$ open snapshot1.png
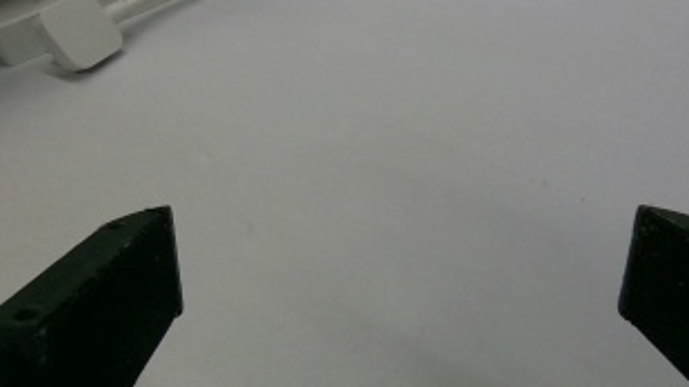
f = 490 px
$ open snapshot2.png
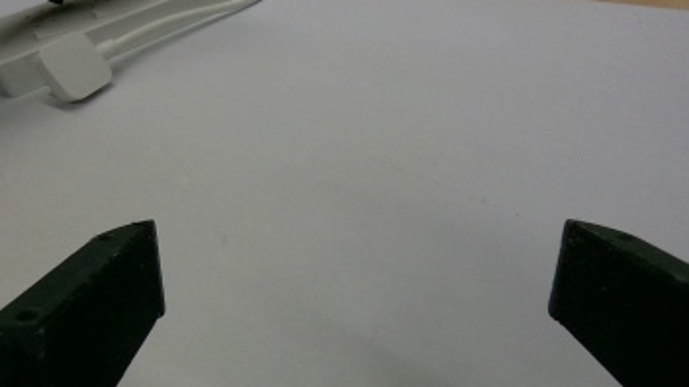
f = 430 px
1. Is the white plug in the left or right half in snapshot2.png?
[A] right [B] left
B
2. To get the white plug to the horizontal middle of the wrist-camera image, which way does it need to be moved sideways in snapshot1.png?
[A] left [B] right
B
